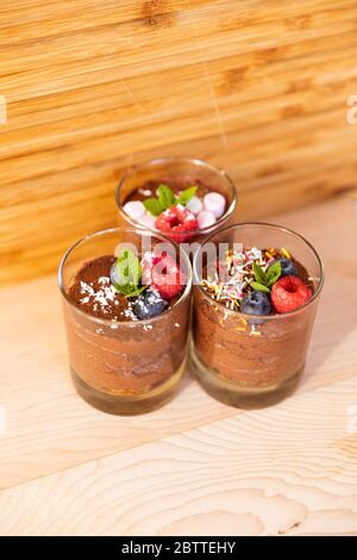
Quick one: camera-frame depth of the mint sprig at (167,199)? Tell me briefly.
76.1cm from the camera.
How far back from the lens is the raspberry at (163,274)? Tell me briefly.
The depth is 70.4cm.
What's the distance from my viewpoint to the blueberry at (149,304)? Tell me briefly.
It's about 69.2cm away.
